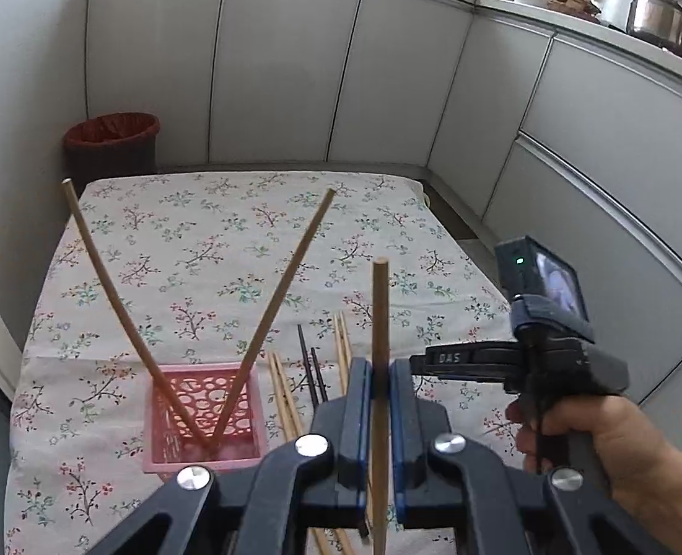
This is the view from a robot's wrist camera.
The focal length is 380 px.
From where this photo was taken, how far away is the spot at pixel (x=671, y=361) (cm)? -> 55.3 centimeters
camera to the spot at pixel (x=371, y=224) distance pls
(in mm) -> 578 millimeters
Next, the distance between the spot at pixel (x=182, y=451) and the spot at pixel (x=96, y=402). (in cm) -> 11.3 centimeters
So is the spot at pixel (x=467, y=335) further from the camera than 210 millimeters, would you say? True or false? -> True
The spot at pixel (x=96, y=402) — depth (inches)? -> 11.4 inches
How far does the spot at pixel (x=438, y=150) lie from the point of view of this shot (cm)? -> 131.3 centimeters
